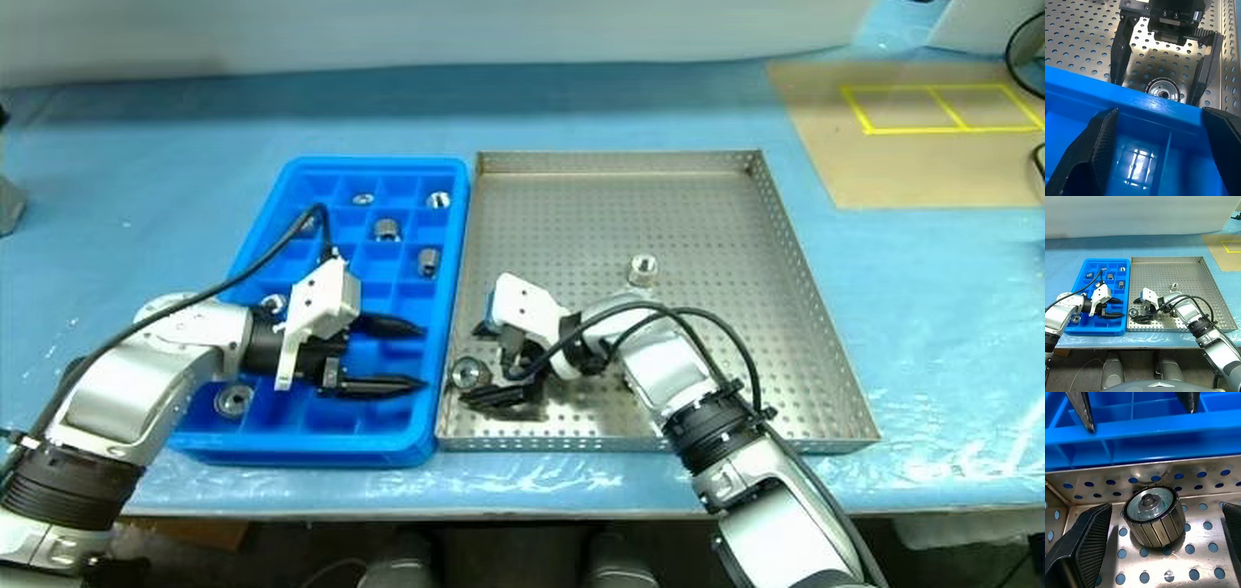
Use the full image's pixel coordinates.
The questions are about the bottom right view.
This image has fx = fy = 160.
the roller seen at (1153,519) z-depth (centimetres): 8
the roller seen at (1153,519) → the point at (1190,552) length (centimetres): 4
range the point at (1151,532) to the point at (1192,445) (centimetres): 5
